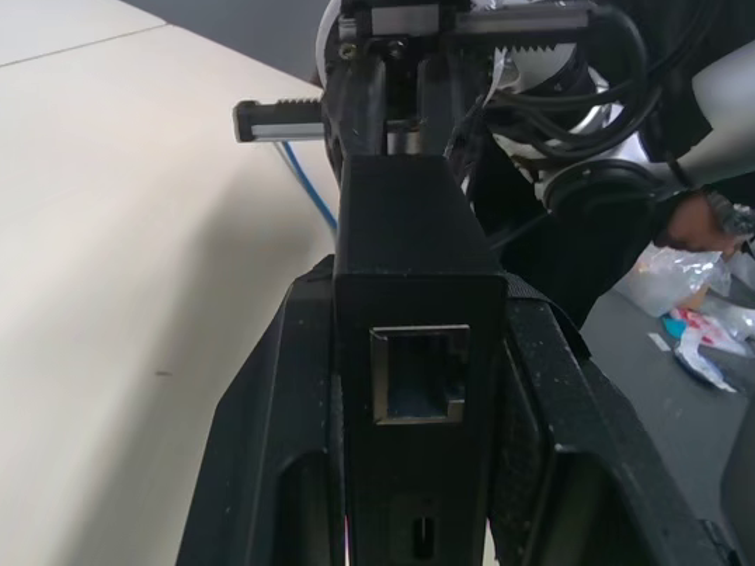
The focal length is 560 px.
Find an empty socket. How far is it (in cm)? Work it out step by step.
Location: (421, 374)
Edges: (372, 376), (465, 373)
Size in pixels = sqrt((465 - 372)**2 + (376 - 373)**2) = 93 px
True size ~ 1.1 cm
Distance from the camera = focal length * true size / size in pixels = 560 * 1.1 / 93 = 6.6 cm
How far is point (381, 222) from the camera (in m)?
0.077
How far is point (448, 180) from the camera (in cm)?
9.0
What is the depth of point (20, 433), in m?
0.178
